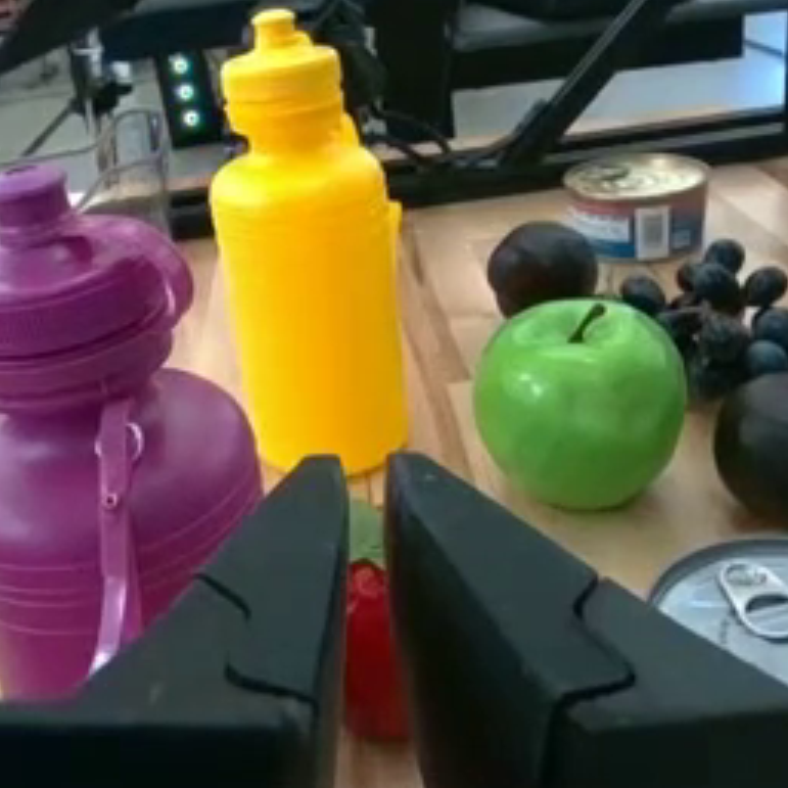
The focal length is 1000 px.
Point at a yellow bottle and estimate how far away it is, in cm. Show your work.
Pixel: (305, 213)
Endpoints: (268, 14), (351, 469)
Apparent size = sqrt((351 - 268)^2 + (469 - 14)^2) = 463 px
Real size: about 19.4 cm
Distance from the camera = focal length * real size / apparent size = 1000 * 19.4 / 463 = 41.9 cm
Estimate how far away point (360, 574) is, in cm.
28.2
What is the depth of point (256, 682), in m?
0.059
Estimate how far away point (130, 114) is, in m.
1.163
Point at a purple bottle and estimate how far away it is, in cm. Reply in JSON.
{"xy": [99, 485], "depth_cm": 19.6}
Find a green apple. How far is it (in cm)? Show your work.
Pixel: (584, 394)
Endpoints: (476, 404), (685, 404)
Apparent size = 685 - 476 = 209 px
Real size: about 7.6 cm
Distance from the camera = focal length * real size / apparent size = 1000 * 7.6 / 209 = 36.4 cm
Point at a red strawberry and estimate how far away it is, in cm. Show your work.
Pixel: (372, 676)
Endpoints: (375, 510), (375, 740)
Apparent size = 740 - 510 = 230 px
Real size: about 6.8 cm
Distance from the camera = focal length * real size / apparent size = 1000 * 6.8 / 230 = 29.6 cm
